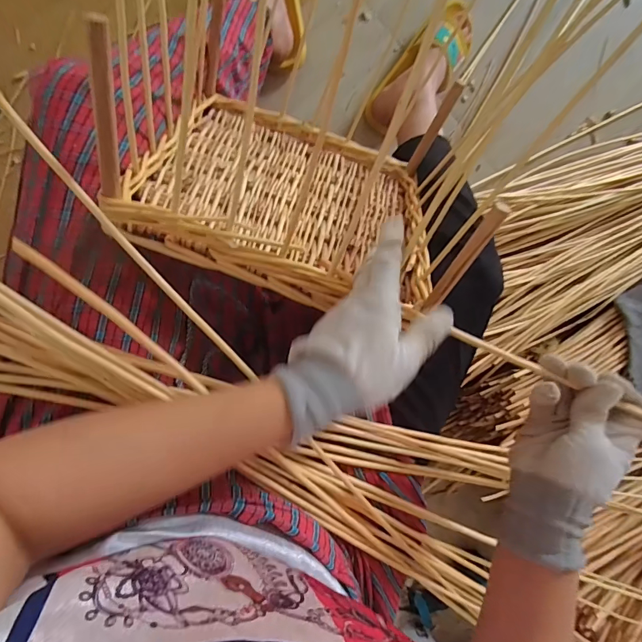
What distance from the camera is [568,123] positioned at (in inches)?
32.32

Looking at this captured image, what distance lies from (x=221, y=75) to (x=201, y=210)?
0.820 feet

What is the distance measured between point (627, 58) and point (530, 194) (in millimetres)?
323

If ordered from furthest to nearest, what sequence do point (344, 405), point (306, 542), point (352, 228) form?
point (352, 228) > point (306, 542) > point (344, 405)

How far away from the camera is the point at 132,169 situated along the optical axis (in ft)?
1.195

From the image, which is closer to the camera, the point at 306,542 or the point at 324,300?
the point at 306,542

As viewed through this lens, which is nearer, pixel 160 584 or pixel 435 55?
pixel 160 584

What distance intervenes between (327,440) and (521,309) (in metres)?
0.550

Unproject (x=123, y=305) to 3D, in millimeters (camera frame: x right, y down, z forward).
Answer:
(-184, -14, 368)

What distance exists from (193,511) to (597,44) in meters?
1.052

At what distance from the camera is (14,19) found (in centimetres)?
63.5

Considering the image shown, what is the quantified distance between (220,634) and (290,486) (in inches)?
8.48

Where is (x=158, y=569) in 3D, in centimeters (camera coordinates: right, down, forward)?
(-7.8, 11.9, 18.5)

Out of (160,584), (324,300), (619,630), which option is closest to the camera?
(160,584)

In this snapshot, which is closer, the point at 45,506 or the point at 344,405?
the point at 45,506

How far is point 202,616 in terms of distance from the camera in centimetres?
16.8

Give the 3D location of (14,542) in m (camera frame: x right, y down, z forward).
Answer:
(-0.167, 0.121, 0.207)

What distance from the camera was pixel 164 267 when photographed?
1.371ft

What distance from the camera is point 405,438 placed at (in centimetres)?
42.3

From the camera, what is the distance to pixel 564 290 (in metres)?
0.787

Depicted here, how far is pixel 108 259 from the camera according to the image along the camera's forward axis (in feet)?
1.197

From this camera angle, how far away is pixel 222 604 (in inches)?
7.09

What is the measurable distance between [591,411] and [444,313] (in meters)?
0.149
